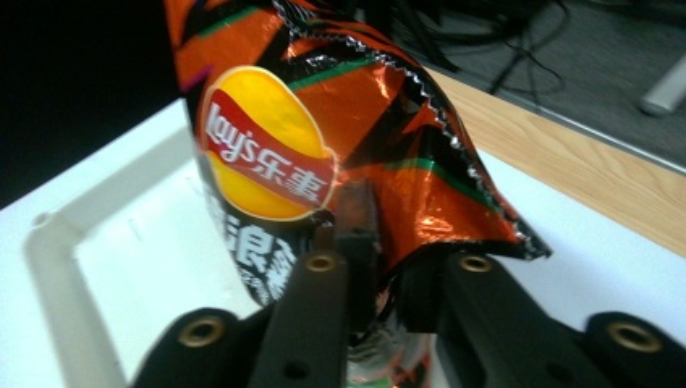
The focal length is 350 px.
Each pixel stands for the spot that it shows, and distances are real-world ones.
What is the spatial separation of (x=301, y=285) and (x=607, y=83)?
144.6 cm

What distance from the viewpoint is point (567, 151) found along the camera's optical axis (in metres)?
0.31

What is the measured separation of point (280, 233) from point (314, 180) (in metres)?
0.03

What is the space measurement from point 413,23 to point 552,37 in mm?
544

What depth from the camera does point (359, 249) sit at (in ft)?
0.26

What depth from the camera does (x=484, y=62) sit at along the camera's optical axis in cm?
131.4

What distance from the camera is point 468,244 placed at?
88 millimetres

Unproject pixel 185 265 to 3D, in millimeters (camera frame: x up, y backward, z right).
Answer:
(-59, -285, -128)

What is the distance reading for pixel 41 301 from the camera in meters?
0.25

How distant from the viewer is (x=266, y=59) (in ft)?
0.39

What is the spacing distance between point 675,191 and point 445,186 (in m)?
0.29

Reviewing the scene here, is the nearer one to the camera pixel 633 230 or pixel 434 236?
pixel 434 236

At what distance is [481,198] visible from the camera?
0.09m

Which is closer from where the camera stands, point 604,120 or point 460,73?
point 604,120

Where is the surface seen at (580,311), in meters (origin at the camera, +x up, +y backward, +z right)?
(-0.073, -0.217, 0.148)

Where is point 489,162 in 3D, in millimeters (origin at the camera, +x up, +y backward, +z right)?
(26, -293, 123)

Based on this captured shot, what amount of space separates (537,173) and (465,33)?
131.8 cm

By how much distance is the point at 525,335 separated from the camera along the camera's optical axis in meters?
0.06

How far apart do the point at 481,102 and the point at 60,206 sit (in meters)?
0.41

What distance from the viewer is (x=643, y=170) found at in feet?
0.93

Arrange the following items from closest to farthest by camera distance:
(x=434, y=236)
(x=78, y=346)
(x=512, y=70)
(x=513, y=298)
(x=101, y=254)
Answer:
(x=513, y=298), (x=434, y=236), (x=78, y=346), (x=101, y=254), (x=512, y=70)

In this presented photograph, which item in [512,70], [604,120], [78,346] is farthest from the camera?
[512,70]

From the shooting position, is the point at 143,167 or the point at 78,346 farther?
the point at 143,167
